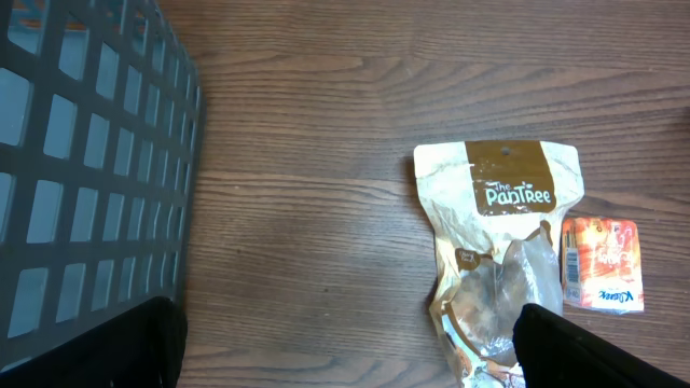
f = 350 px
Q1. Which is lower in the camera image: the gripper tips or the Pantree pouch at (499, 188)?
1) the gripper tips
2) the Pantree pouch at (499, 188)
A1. 1) the gripper tips

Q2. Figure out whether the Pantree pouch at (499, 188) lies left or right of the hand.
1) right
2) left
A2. 1) right

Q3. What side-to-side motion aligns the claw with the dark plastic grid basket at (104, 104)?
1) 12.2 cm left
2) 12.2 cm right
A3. 1) 12.2 cm left

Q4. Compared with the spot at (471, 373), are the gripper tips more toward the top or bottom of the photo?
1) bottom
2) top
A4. 2) top

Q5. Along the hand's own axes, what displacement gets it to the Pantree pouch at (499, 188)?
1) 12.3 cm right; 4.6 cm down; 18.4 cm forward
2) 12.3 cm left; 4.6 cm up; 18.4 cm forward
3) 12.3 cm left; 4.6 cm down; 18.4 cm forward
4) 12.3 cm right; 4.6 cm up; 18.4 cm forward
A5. 1) 12.3 cm right; 4.6 cm down; 18.4 cm forward

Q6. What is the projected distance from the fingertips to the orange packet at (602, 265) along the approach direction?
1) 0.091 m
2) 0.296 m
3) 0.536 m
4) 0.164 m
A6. 4) 0.164 m

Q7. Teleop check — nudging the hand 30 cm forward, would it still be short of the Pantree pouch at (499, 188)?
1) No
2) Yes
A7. 1) No

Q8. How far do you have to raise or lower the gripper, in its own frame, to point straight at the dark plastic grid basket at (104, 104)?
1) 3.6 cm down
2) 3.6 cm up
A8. 2) 3.6 cm up

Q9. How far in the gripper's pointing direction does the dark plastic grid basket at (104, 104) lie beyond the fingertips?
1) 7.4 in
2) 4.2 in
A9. 2) 4.2 in

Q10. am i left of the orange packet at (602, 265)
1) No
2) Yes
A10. 2) Yes

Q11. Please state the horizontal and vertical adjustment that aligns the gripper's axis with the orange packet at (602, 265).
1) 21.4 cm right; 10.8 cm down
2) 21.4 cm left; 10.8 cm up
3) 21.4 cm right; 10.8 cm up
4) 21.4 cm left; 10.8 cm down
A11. 1) 21.4 cm right; 10.8 cm down

